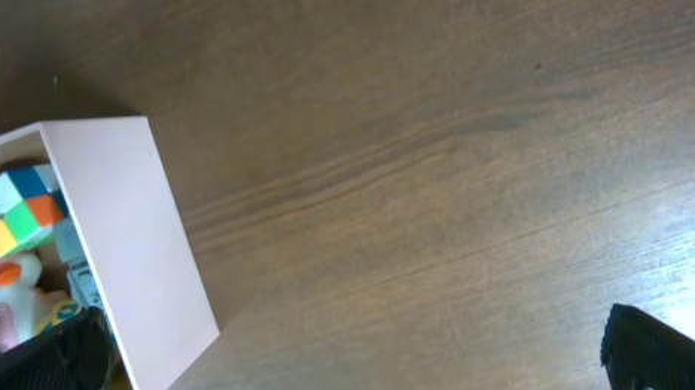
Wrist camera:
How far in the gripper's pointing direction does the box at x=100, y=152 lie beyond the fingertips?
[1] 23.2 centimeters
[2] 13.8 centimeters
1
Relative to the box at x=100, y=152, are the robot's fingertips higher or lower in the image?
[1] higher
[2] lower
2
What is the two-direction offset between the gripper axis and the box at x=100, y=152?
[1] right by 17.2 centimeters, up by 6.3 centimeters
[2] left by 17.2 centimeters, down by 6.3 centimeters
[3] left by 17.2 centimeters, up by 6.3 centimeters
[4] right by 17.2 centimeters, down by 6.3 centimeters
2
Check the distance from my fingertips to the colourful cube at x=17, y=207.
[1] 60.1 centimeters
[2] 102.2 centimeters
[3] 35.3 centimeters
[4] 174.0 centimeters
3
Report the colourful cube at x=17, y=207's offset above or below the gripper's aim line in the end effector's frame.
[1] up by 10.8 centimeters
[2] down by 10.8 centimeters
2
